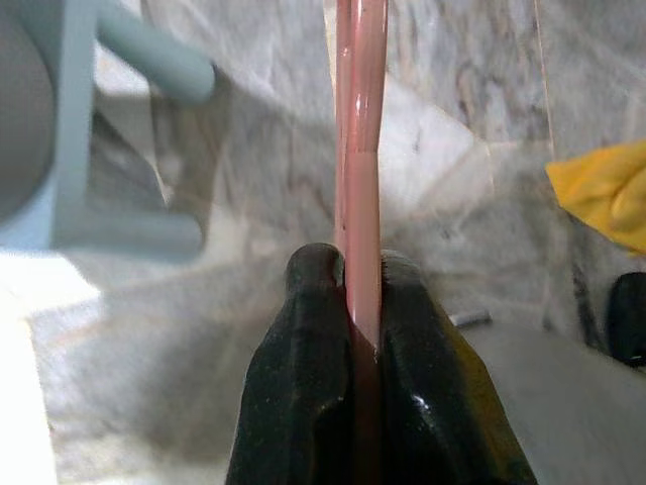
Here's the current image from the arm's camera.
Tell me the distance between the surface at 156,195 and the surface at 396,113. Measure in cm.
43.7 cm
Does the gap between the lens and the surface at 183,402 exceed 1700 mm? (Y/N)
N
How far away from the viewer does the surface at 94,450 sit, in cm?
75.0 cm
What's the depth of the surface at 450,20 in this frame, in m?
0.644 m
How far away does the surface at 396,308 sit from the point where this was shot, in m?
0.068 m
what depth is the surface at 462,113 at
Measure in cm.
64.2 cm
